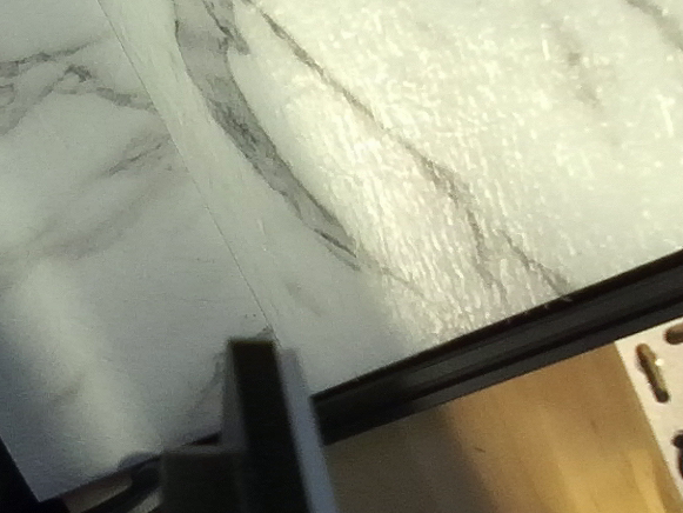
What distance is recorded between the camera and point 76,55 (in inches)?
22.61

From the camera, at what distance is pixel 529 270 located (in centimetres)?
58.8

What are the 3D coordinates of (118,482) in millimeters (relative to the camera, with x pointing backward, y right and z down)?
(-643, -113, 115)

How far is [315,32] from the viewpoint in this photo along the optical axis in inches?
22.16

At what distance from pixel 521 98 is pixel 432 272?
0.275 ft

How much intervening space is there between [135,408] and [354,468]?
4.39 inches

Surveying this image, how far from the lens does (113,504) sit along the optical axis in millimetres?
620

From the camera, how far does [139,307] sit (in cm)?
61.0

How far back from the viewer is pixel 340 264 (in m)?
0.595

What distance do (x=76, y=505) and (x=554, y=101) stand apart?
303 millimetres

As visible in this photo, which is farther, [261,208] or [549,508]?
[549,508]

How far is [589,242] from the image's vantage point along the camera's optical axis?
22.91 inches

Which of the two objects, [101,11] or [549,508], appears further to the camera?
[549,508]

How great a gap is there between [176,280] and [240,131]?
0.077 meters

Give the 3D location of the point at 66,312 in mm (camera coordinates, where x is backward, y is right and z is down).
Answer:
(-613, -132, 26)

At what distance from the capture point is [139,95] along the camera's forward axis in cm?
57.8

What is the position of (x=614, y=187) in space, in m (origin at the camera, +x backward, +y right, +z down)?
(-0.574, 0.111, -0.027)

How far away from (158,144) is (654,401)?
25.0 centimetres

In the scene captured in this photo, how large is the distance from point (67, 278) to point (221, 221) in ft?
0.266

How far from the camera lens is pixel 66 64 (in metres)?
0.576
